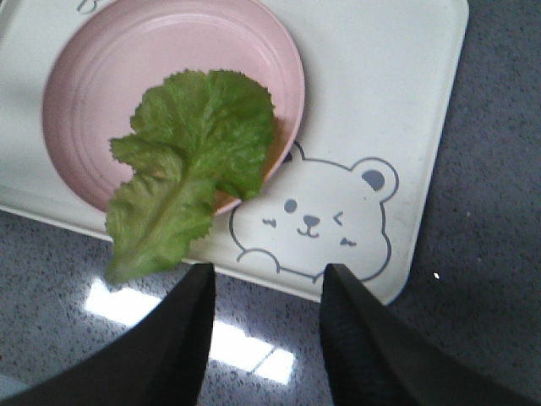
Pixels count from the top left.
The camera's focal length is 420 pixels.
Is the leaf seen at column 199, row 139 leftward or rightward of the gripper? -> Left
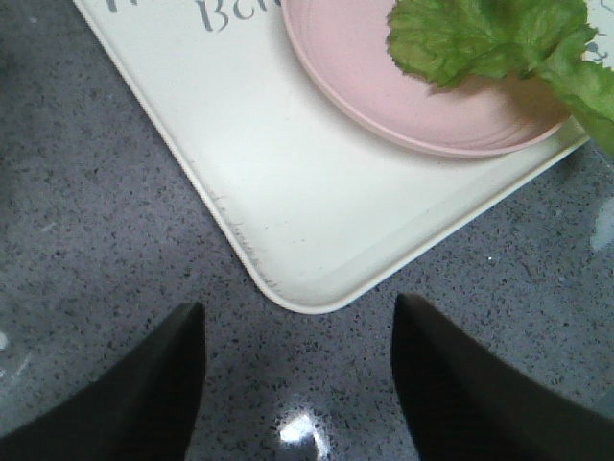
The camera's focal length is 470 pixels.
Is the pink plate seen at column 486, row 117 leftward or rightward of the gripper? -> Right
